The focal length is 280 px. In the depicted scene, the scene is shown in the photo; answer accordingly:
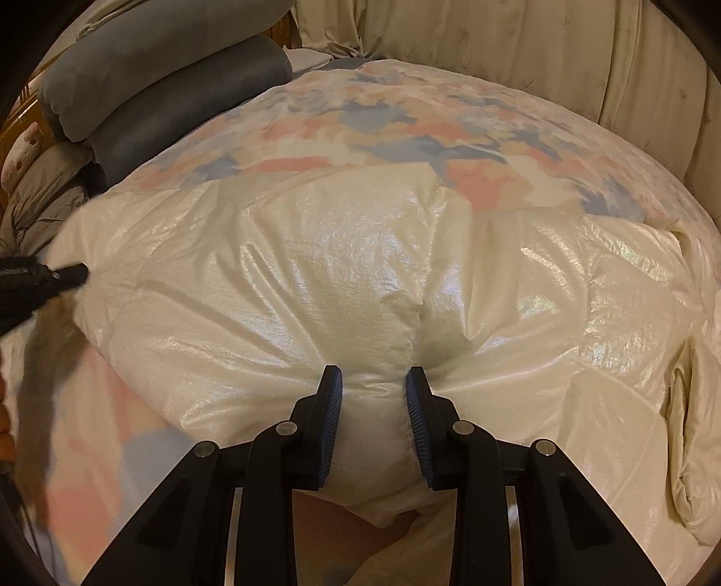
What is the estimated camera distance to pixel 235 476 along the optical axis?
62mm

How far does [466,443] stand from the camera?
0.07m

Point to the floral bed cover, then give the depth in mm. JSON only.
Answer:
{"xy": [406, 117], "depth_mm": 316}

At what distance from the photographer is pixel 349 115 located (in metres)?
0.32

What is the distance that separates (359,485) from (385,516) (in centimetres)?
1.8

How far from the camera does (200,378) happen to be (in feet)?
0.38

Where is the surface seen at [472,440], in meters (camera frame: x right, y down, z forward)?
(0.030, 0.039, 0.070)

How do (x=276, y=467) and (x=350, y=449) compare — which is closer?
(x=276, y=467)

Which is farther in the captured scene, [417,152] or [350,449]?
[417,152]

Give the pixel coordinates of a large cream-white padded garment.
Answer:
[343,275]

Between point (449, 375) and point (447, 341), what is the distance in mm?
16

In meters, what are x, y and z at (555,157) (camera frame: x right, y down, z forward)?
(0.268, -0.210, 0.288)

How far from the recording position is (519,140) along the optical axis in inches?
12.05

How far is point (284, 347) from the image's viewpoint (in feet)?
0.39

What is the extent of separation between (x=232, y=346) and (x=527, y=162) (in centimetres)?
35.6

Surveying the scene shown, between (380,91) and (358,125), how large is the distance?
0.19 meters

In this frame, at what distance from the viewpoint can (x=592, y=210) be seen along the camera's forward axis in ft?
0.72

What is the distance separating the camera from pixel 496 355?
4.80 inches

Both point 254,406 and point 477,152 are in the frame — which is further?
point 477,152
